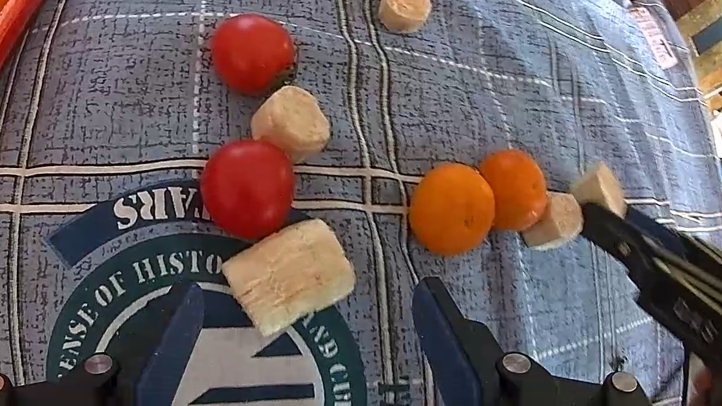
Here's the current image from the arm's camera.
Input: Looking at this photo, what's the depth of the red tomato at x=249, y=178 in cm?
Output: I'd say 12.5 cm.
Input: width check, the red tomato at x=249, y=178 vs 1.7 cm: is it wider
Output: Yes
